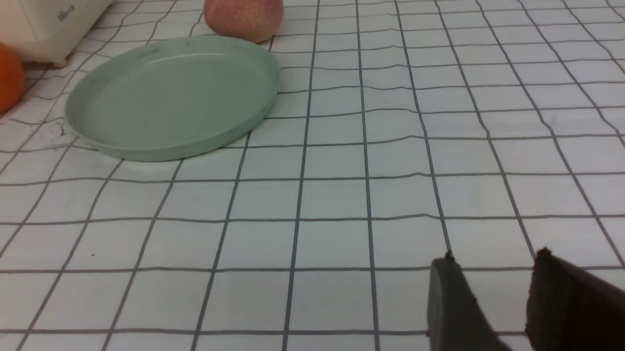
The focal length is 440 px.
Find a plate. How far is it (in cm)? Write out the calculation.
Location: (172, 100)
Edges: (66, 116), (278, 82)
Apparent size = √((278 − 66)² + (116 − 82)²) = 215 px
Real size ≈ 18.1 cm
Distance from the camera = focal length × real size ÷ apparent size = 440 × 18.1 ÷ 215 = 37.0 cm
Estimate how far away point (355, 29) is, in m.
0.491
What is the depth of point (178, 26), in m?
0.530
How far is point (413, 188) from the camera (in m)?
0.307
